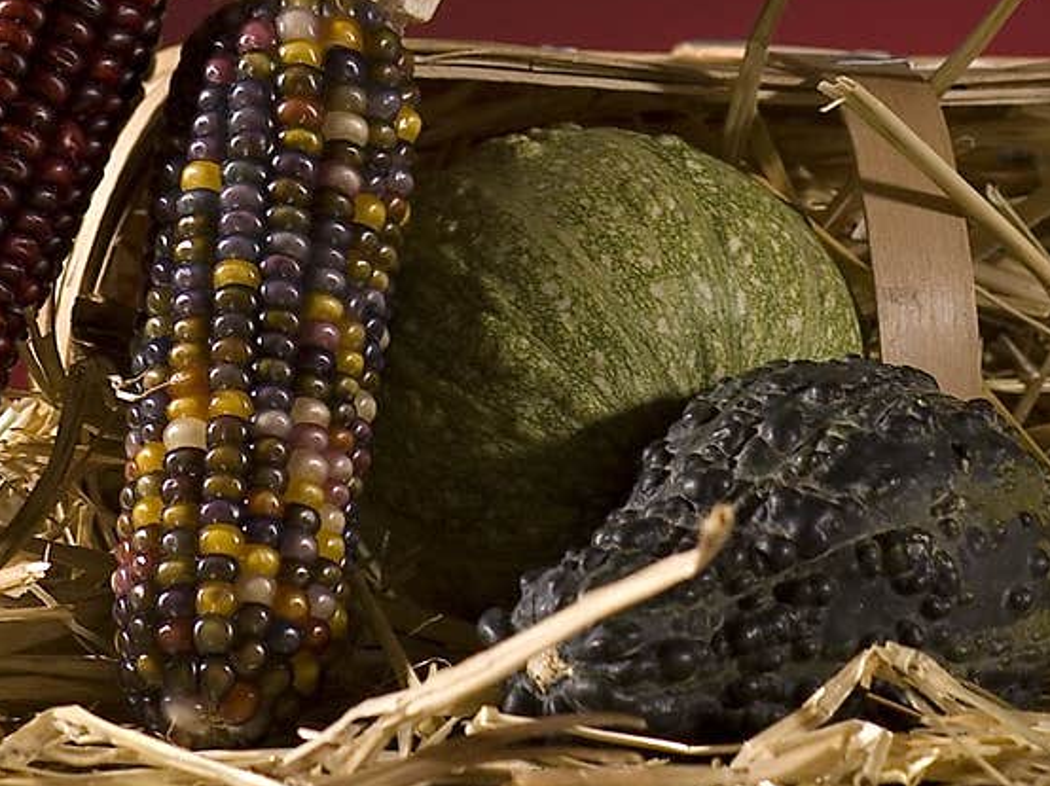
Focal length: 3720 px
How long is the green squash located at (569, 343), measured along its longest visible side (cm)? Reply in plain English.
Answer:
The physical length of the green squash located at (569, 343) comes to roughly 9.1 centimetres.
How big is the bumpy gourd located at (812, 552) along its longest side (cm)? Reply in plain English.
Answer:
Measured end to end, the bumpy gourd located at (812, 552) is approximately 9.3 centimetres.
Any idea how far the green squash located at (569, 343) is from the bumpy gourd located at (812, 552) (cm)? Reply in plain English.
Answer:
Taking depth into account, the green squash located at (569, 343) and the bumpy gourd located at (812, 552) are 7.4 centimetres apart.
